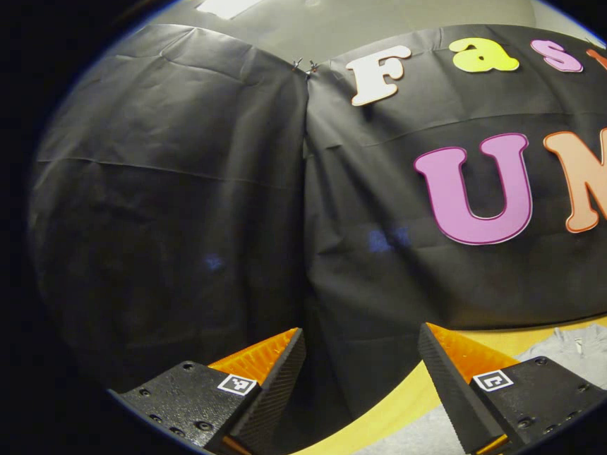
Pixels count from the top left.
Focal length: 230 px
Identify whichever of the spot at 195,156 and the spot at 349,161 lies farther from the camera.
the spot at 349,161

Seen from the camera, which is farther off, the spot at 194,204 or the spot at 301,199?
the spot at 301,199

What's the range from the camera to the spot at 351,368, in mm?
662 mm

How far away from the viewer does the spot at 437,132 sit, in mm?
519 mm

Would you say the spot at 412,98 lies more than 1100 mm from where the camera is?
no

